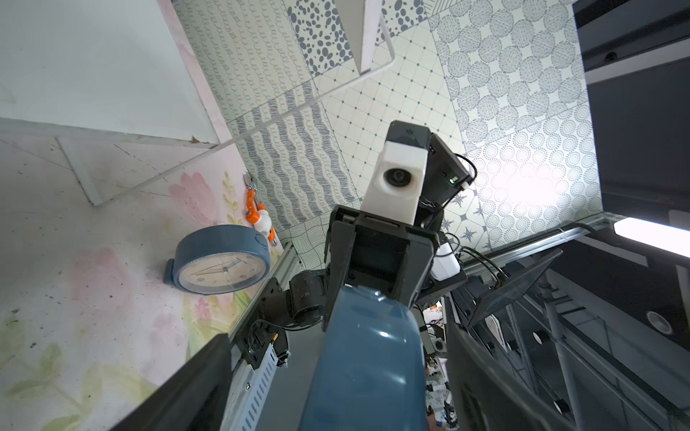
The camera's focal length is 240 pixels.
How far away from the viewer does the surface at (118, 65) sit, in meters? 0.164 meters
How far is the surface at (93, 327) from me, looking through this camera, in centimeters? 23.5 centimeters
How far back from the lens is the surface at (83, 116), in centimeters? 13.0 centimeters
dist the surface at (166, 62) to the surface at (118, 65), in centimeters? 6.5 centimeters
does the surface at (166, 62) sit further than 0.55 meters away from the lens nope
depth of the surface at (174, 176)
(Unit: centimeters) 40.6 centimeters
